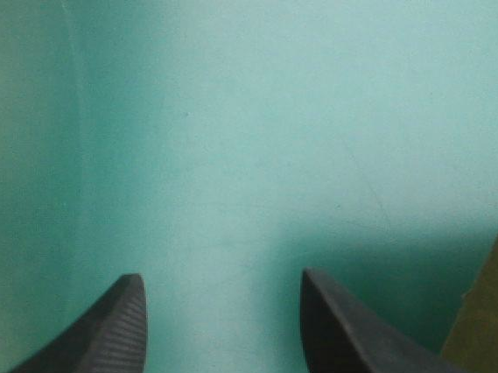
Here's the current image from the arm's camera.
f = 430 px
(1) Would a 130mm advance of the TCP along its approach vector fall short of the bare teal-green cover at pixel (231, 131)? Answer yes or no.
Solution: yes
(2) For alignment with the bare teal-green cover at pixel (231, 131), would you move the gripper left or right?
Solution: right
